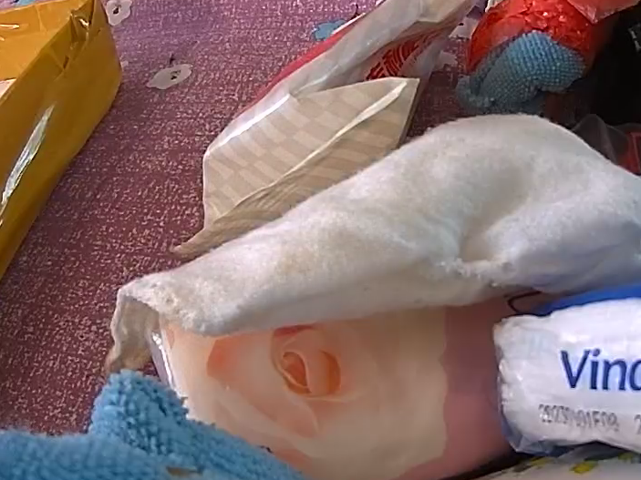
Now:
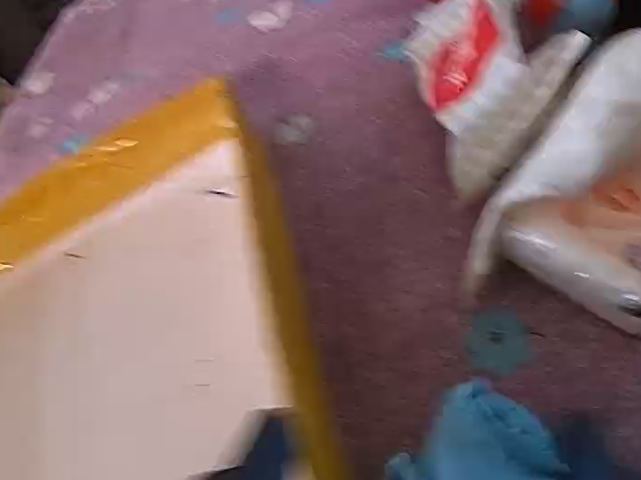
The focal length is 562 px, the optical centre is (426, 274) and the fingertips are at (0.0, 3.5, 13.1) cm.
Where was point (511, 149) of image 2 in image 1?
[241, 212]
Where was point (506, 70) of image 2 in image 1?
[278, 98]
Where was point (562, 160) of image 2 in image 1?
[221, 272]
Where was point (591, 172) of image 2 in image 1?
[233, 313]
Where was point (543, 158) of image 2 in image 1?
[219, 253]
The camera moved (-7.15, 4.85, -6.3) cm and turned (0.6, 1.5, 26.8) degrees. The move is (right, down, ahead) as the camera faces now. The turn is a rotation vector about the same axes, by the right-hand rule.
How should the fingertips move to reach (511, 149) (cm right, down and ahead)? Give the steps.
Same point in image 1: (241, 212)
Lens distortion: small
Without the rotation = (241, 212) rotated by (-0.6, -1.5, -26.8) degrees = (218, 311)
Disparity in x = 218 − 511 = -293 px
Pixels from centre = 218 − 426 = -208 px
Depth = (focal length × move right − pixels from centre × move ahead) ÷ disparity = (562 × (-7.15) − (-208) × (-6.3)) ÷ (-293) = (-4018.3 − 1310.4) ÷ (-293) = -5328.7 ÷ (-293) = 18.2 cm
Right of the camera = (x − centre x) × depth ÷ focal length = (511 − 426) × 18.2 ÷ 562 = 2.8 cm
Down from the camera = (y − centre y) × depth ÷ focal length = (149 − 274) × 18.2 ÷ 562 = -4.0 cm
From the fingertips = (right, down, depth) − fingertips = (2.8, -4.0, 18.2) − (0.0, 3.5, 13.1) = (2.8, -7.5, 5.1) cm
Is that point where the fingertips would close? no
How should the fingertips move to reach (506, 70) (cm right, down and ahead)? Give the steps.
Same point in image 1: (278, 98)
Lens distortion: large, but it mostly cancels out here
Without the rotation = (278, 98) rotated by (-0.6, -1.5, -26.8) degrees = (200, 192)
Disparity in x = 200 − 506 = -306 px
Pixels from centre = 200 − 426 = -226 px
Depth = (focal length × move right − pixels from centre × move ahead) ÷ disparity = (562 × (-7.15) − (-226) × (-6.3)) ÷ (-306) = (-4018.3 − 1423.8) ÷ (-306) = -5442.1 ÷ (-306) = 17.8 cm
Right of the camera ≈ 2.7 cm
Down from the camera ≈ -6.8 cm
From the fingertips = (right, down, depth) − fingertips = (2.7, -6.8, 17.8) − (0.0, 3.5, 13.1) = (2.7, -10.3, 4.7) cm
Is that point where the fingertips would close? no
